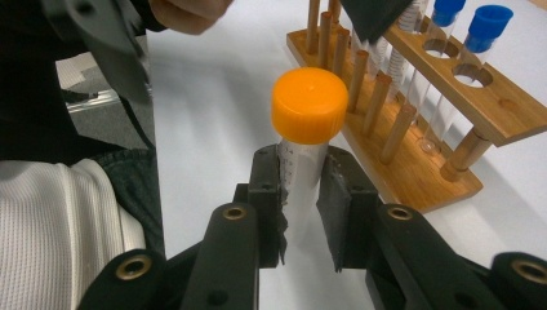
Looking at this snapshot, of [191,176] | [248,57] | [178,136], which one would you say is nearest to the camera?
[191,176]

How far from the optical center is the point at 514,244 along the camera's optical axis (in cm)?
19.3

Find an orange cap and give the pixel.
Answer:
(308, 102)

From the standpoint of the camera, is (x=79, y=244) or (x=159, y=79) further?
(x=159, y=79)

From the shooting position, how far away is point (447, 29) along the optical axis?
173mm

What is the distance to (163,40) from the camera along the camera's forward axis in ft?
1.178

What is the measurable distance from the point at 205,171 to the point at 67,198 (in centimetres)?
12.2

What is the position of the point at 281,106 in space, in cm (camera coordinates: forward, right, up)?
(6.0, 0.2, 1.0)

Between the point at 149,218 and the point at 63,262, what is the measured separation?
7.5 cm

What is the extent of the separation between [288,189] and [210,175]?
15.3cm

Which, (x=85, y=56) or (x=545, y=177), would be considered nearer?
(x=545, y=177)

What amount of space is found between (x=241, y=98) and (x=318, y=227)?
0.154 metres

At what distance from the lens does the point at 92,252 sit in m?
0.225

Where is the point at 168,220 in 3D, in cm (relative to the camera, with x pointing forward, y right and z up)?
(21.5, -8.0, -5.0)

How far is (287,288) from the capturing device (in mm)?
183

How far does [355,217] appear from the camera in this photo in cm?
7.5

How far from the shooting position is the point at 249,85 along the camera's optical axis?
30.0cm

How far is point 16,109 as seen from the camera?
0.294m
